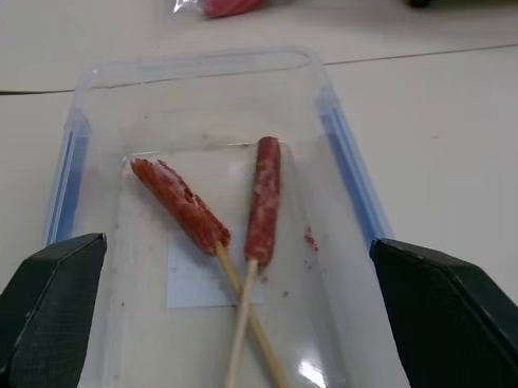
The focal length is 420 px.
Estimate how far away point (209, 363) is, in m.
0.20
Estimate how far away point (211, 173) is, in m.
0.27
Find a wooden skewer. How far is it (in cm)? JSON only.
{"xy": [270, 357], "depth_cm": 19.2}
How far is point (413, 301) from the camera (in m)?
0.08
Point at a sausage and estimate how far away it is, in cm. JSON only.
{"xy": [185, 206], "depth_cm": 24.0}
